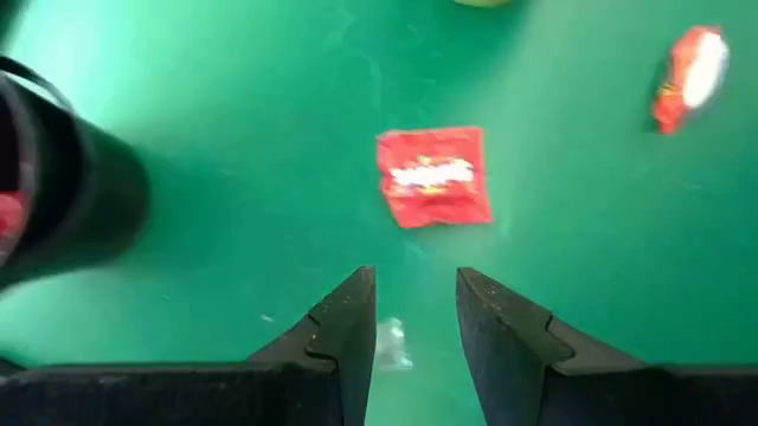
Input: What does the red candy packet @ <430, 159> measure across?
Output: 3.1 inches
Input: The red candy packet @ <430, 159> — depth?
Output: 11.3 inches
